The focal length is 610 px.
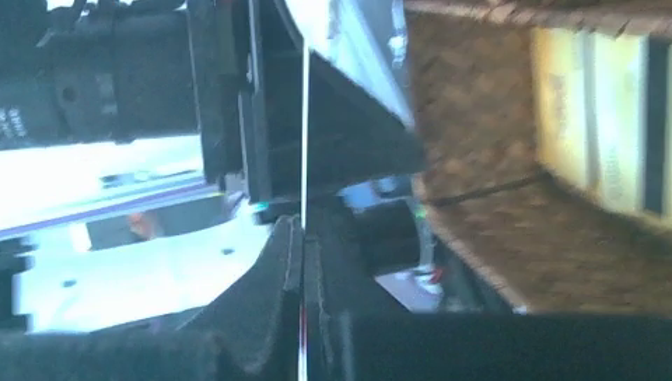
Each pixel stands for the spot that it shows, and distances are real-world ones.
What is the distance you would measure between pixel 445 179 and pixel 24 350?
0.958 feet

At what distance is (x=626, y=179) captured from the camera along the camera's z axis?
0.26 metres

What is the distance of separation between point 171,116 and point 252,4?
0.06 m

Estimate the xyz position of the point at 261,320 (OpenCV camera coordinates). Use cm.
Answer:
(-1.0, 1.7, 8.1)

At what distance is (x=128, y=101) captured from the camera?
243 mm

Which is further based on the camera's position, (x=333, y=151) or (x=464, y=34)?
(x=464, y=34)

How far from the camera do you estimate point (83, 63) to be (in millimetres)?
235

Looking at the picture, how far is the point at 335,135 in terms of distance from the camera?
26.3 centimetres

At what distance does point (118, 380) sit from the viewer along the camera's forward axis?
0.03 meters

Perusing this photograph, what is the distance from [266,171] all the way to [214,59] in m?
0.05

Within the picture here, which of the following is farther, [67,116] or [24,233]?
[24,233]

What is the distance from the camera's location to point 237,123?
0.24m

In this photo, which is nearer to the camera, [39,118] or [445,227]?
[39,118]

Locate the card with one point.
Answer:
[304,119]

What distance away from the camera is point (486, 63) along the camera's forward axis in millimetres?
303

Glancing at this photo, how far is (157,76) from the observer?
0.24m

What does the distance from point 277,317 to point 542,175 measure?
0.27 meters

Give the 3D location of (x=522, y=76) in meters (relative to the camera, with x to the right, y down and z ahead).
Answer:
(0.095, -0.059, 0.311)
